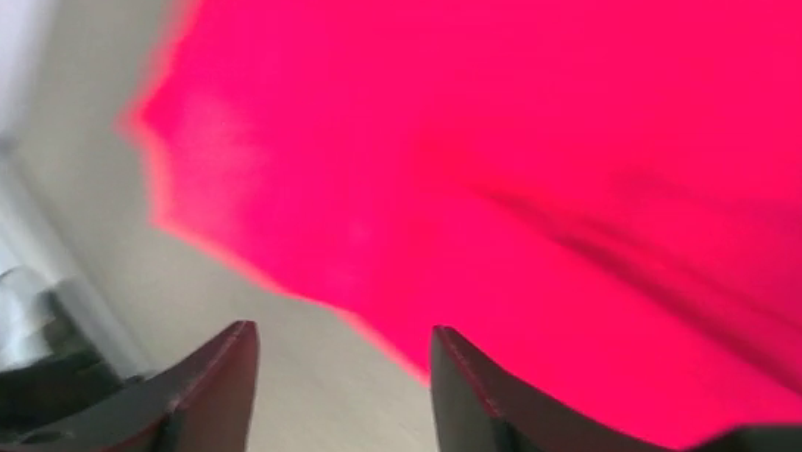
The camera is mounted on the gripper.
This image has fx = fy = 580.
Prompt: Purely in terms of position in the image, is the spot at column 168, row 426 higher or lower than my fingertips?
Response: lower

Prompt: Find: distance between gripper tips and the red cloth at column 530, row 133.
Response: roughly 14 centimetres

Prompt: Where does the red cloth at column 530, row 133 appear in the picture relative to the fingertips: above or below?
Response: above

